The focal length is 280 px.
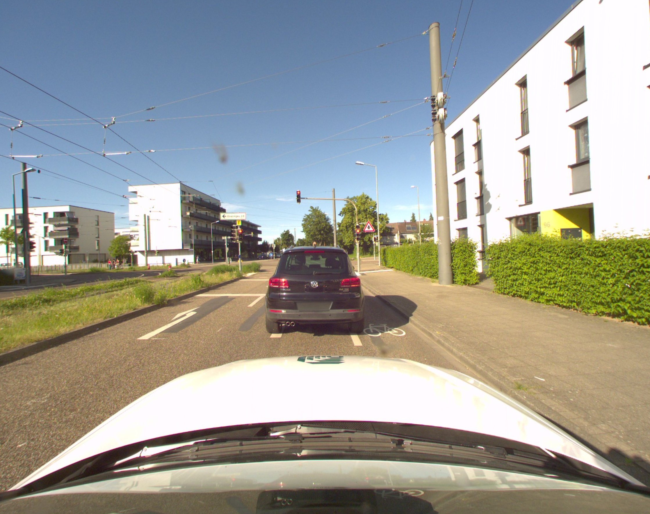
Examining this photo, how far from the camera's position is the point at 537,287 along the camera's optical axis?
6909mm

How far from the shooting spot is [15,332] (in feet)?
16.9

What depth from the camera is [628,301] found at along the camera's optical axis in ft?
16.4

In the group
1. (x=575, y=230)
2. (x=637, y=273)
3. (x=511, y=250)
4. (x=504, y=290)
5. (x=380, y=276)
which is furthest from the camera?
(x=380, y=276)

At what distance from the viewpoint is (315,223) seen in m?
65.9

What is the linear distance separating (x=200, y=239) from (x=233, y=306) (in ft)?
205

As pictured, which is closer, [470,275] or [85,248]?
[470,275]

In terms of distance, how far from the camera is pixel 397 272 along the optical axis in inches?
683

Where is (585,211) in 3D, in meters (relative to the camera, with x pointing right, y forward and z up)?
(9.52, 10.62, 1.66)

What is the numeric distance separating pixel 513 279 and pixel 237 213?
1647 centimetres

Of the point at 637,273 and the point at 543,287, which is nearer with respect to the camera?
the point at 637,273

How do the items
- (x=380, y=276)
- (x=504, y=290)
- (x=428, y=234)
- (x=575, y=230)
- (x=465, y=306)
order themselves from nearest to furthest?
(x=465, y=306)
(x=504, y=290)
(x=575, y=230)
(x=380, y=276)
(x=428, y=234)

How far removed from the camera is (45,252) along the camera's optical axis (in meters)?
57.4

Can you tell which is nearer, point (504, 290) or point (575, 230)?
point (504, 290)

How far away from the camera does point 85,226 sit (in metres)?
61.3

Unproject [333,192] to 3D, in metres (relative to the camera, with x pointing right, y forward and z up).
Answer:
(1.40, 51.61, 11.73)

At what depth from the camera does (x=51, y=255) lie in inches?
2256

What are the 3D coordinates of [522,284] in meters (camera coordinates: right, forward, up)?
(5.18, 7.63, -0.71)

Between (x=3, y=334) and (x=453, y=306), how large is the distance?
9438 millimetres

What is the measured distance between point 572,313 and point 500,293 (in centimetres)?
282

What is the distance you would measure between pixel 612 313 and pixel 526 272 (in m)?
1.82

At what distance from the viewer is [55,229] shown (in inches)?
2246

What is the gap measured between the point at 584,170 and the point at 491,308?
6756 mm
